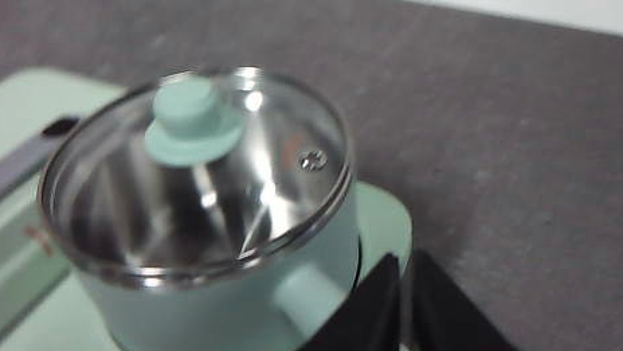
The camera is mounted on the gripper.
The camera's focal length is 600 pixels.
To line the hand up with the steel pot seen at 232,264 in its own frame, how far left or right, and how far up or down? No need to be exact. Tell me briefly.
Go 8 cm left and 8 cm down.

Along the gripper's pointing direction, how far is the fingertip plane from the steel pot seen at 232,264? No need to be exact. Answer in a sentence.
In the gripper's forward direction, the gap from the tips to the steel pot seen at 232,264 measures 13 cm.

